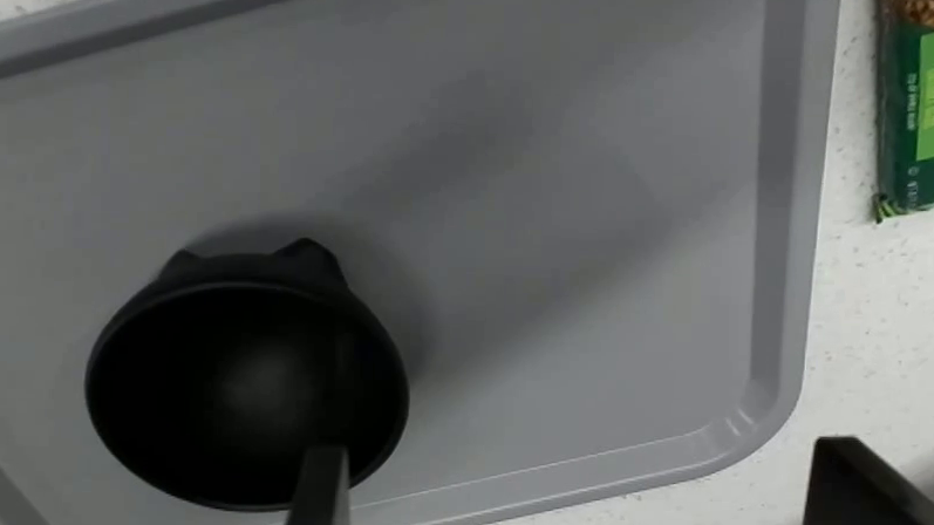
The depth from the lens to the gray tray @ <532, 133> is 33 centimetres.
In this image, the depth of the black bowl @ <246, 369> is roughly 34 centimetres.
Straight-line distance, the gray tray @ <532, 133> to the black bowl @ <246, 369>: 15 centimetres.
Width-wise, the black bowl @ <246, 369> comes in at 12 centimetres.
